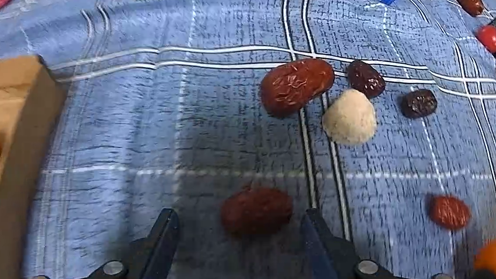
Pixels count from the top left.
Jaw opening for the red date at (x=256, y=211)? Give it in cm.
2.3 centimetres
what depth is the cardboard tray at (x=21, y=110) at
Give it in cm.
11.1 centimetres
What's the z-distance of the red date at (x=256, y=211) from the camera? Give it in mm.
113 millimetres
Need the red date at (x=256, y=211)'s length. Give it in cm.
3.3 centimetres
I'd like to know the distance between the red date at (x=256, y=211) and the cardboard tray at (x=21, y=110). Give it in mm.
135 millimetres
